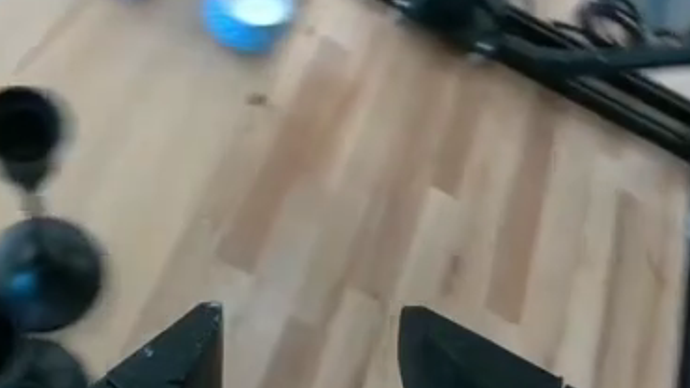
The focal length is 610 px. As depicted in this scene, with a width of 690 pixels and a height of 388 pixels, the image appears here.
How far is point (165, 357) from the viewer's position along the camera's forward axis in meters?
0.079

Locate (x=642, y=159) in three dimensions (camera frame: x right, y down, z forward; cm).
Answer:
(35.8, -4.0, 79.6)

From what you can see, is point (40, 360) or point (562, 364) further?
point (562, 364)

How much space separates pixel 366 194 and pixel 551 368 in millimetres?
250

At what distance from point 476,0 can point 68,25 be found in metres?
0.481

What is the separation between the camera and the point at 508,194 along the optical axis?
0.692 m

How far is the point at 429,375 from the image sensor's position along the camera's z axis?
9.2cm

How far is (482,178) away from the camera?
2.258ft

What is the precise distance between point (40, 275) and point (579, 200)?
0.599 metres

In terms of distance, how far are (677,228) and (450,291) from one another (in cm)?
32.9

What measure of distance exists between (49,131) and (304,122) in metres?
0.436

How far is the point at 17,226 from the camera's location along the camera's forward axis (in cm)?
32.8

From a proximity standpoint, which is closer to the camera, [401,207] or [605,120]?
[401,207]

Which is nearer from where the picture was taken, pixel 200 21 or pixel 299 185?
pixel 200 21

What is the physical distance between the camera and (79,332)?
0.327 meters

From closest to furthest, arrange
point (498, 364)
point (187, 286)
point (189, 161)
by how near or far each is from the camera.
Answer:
point (498, 364)
point (189, 161)
point (187, 286)

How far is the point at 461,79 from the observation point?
0.739m

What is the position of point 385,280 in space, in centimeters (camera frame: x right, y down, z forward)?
(3.7, 8.4, 58.9)

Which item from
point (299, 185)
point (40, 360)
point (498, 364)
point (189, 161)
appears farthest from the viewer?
point (299, 185)

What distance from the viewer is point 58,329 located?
1.051 ft

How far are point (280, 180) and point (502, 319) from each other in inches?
10.28

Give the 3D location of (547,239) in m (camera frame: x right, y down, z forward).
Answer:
(0.215, 0.051, 0.686)

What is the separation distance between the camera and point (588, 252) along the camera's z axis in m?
0.700
